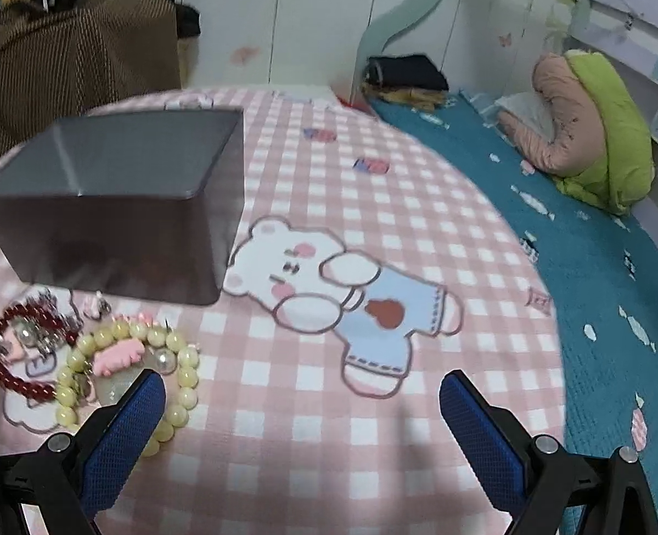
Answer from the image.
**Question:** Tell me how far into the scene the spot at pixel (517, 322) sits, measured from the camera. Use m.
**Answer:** About 0.184m.

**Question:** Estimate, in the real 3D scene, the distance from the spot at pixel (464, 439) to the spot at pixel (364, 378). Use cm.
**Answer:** Straight line: 6.6cm.

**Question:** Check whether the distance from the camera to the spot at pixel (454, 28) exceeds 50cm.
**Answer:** yes

